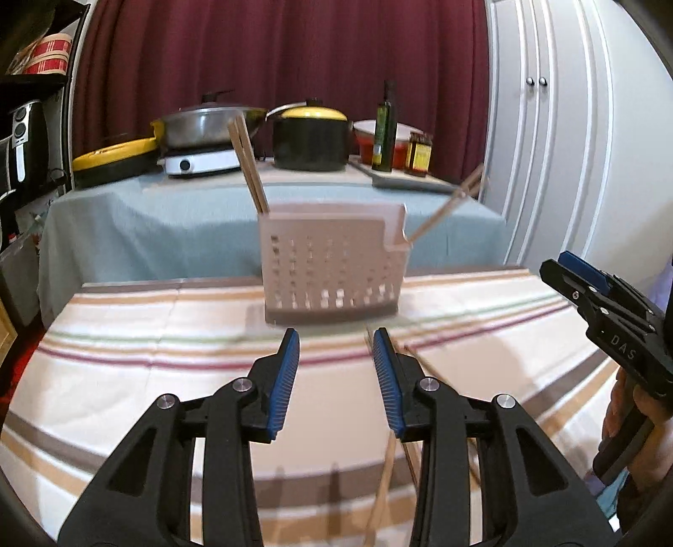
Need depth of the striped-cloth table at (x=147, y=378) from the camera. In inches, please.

Looks like 8.6 inches.

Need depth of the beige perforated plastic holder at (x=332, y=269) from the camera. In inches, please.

Looks like 11.8 inches.

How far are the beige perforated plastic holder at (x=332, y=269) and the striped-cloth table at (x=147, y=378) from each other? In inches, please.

I get 10.1 inches.

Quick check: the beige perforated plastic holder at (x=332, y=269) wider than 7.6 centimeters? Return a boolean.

true

